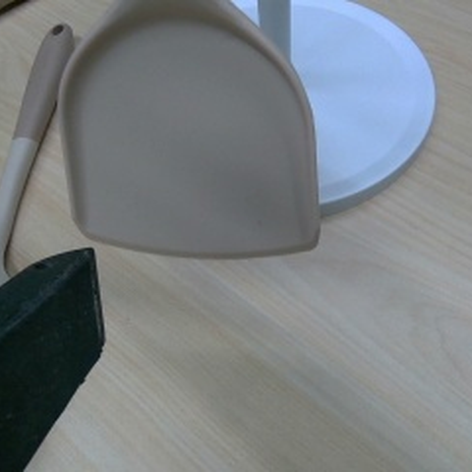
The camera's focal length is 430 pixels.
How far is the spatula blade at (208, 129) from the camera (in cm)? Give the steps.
Real size ≈ 8.7 cm
Endpoints: (63, 129), (313, 129)
Size in the image = 313 − 63 = 250 px
Distance from the camera = focal length × real size / size in the image = 430 × 8.7 / 250 = 15.0 cm
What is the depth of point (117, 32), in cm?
13.4
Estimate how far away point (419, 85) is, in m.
0.28
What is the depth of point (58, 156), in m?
0.28
